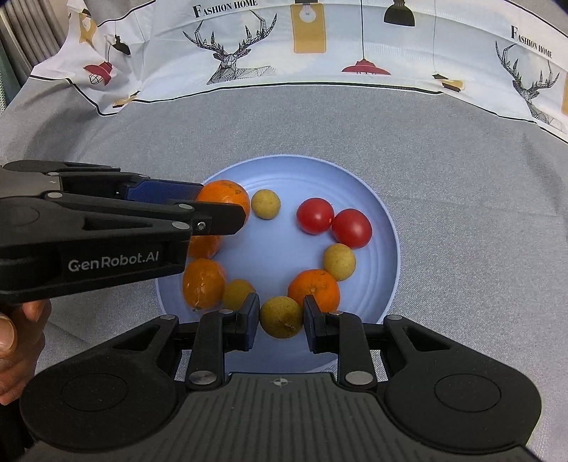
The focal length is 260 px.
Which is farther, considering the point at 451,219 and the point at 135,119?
the point at 135,119

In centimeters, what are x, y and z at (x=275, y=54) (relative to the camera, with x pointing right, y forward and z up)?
(-1.1, 41.4, 34.6)

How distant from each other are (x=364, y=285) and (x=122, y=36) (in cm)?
65.9

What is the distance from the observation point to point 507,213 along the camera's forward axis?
21.2 centimetres

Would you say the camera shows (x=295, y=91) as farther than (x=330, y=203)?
Yes

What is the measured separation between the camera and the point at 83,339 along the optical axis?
20.5cm

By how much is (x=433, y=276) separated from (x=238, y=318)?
178mm

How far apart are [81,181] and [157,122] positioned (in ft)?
0.989

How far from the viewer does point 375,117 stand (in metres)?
0.301

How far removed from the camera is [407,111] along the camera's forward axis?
0.300 metres

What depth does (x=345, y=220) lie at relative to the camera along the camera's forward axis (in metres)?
0.209

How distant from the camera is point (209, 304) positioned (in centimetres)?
19.3

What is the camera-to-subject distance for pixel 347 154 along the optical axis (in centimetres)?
27.6

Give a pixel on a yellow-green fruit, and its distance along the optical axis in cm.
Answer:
[281, 316], 12.8 cm

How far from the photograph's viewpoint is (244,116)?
13.22 inches

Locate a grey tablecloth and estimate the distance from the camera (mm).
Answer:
(461,177), 242 mm

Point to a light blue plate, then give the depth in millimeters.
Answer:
(376, 199), 214 millimeters

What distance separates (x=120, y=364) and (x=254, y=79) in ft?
1.410

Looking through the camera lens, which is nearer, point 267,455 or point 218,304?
point 267,455

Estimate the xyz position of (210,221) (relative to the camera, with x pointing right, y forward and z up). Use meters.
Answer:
(-0.036, 0.132, 0.008)
